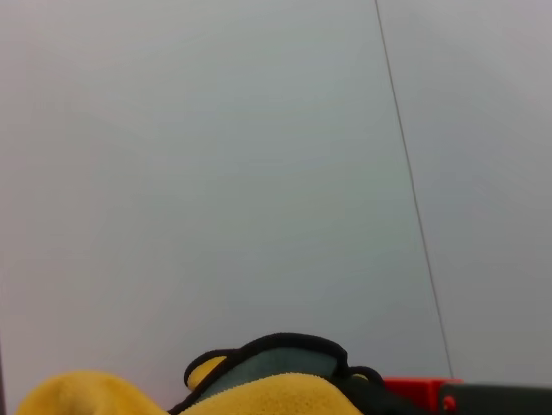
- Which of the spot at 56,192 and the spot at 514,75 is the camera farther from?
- From the camera's viewpoint, the farther of the spot at 56,192 and the spot at 514,75 is the spot at 514,75.
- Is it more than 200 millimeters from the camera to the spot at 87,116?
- Yes.
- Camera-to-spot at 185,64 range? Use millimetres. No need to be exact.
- The depth at the spot at 185,64 is 472 millimeters.
